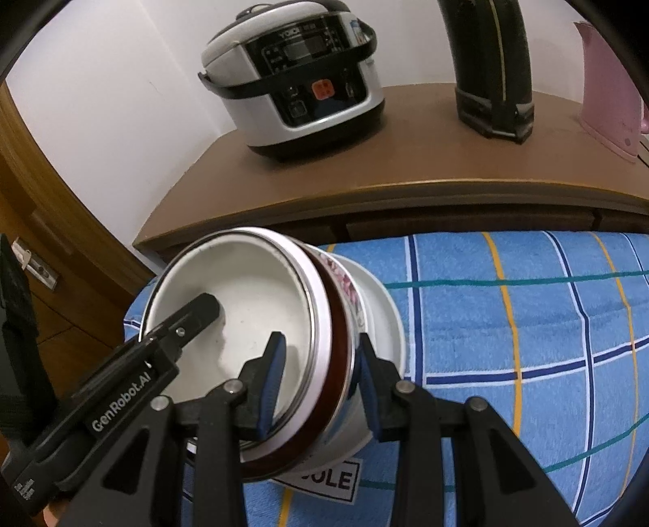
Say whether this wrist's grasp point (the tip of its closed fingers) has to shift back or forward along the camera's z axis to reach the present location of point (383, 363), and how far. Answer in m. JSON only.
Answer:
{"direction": "back", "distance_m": 0.037}

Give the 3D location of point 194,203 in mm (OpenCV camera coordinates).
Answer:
(-189, -114, 339)

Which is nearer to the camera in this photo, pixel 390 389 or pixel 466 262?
pixel 390 389

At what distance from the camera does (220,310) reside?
15.2cm

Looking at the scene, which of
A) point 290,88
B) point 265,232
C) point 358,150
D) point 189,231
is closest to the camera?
point 265,232

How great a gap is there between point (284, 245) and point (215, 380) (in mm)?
104

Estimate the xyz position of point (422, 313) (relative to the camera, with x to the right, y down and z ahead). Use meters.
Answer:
(0.081, 0.028, 0.178)

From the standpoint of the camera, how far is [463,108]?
222 mm

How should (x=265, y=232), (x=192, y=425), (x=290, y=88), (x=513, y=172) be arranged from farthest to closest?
1. (x=290, y=88)
2. (x=513, y=172)
3. (x=265, y=232)
4. (x=192, y=425)

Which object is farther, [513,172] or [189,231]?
[189,231]

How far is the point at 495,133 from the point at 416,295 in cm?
22.2

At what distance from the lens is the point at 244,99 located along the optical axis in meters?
0.211

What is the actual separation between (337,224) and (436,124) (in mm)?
197

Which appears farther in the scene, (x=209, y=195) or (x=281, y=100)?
(x=209, y=195)

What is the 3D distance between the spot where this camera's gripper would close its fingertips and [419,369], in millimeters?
81

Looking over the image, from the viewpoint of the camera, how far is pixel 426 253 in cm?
20.5

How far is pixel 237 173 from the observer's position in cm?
34.1

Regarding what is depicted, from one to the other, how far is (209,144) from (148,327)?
0.595 m

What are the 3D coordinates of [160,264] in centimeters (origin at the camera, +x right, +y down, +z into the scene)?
(-30.9, -2.5, 42.0)

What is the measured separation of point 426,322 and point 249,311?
12.8 cm

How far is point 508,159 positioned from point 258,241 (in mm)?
257

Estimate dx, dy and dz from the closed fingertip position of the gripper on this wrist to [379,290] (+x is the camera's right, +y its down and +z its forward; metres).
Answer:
(0.049, -0.026, 0.065)

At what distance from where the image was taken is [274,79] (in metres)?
0.187

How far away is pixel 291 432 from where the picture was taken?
7.7cm

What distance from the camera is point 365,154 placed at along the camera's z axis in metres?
0.251

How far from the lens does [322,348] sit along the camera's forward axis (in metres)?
0.087

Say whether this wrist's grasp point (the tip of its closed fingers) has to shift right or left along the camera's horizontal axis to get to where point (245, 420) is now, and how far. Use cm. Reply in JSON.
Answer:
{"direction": "left", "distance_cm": 2.3}
